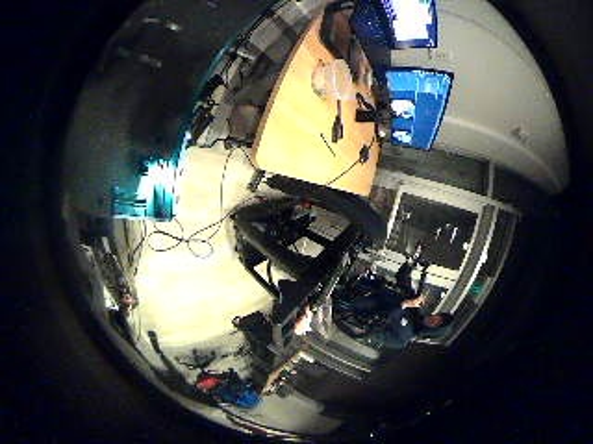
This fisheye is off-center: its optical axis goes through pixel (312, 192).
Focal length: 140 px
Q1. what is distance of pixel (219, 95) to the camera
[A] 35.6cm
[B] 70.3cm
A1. [B]

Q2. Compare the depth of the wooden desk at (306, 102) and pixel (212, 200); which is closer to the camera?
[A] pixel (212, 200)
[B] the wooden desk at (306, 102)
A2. [B]

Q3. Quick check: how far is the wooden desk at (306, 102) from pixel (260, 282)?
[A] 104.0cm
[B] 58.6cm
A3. [A]

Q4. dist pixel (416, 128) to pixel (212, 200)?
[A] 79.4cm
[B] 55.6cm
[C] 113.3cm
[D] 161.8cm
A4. [D]

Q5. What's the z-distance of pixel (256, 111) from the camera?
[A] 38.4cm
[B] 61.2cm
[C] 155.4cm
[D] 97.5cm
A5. [D]

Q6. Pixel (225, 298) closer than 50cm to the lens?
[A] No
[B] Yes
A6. [A]

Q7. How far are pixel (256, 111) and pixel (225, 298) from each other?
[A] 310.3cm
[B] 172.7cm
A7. [B]

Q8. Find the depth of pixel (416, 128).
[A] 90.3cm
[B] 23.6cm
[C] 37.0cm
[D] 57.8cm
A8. [A]

